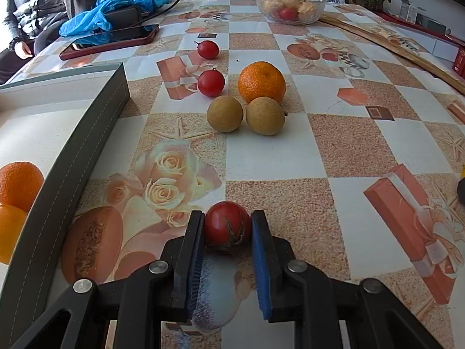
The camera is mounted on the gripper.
Q: Is the width of the small red tomato at (226, 219) too great for fingers that open to 5.1 cm?
A: no
Q: Toward the small red tomato at (226, 219): must the tray at (56, 123) shift left or right in the frame?
A: right
Q: When the tray at (56, 123) is moved to the small red tomato at (226, 219), is the motion up or down in the image?
A: down
Q: Does the tray at (56, 123) lie closer to the camera than the small red tomato at (226, 219), or farther from it?
A: farther
